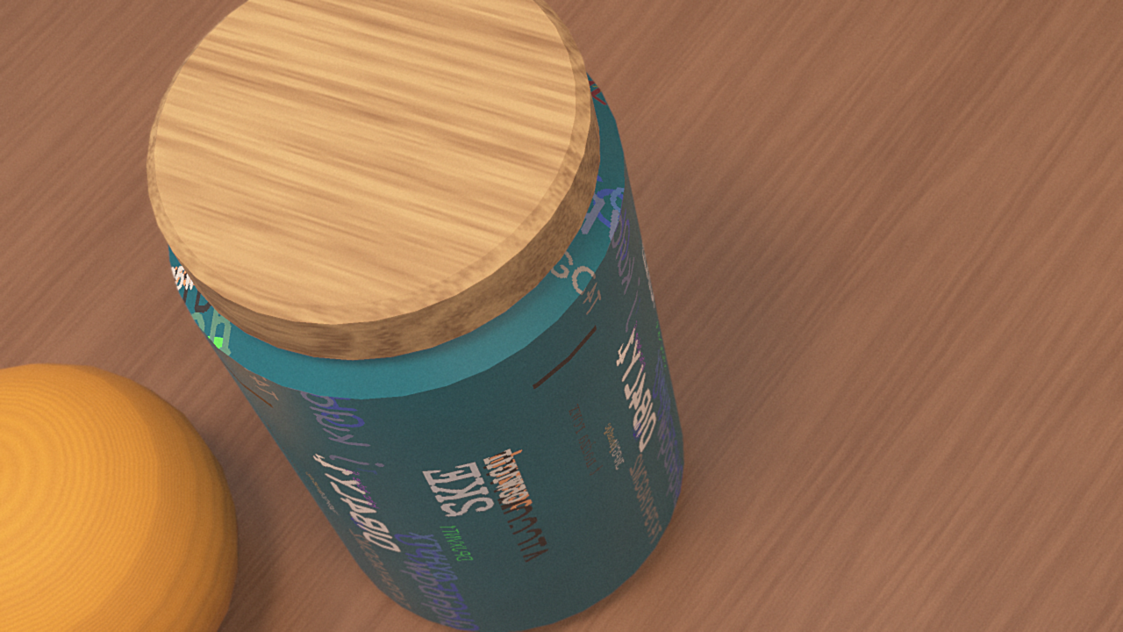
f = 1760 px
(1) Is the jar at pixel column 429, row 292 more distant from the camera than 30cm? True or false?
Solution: false
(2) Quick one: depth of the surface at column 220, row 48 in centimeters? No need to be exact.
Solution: 28
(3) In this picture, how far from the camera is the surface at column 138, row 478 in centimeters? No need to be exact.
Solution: 33
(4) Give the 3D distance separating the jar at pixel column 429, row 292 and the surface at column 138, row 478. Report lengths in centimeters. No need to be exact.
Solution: 10
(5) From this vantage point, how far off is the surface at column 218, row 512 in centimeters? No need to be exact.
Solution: 34
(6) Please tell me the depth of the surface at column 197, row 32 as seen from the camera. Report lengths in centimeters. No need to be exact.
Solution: 46
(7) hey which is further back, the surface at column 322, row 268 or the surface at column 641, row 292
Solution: surface at column 641, row 292
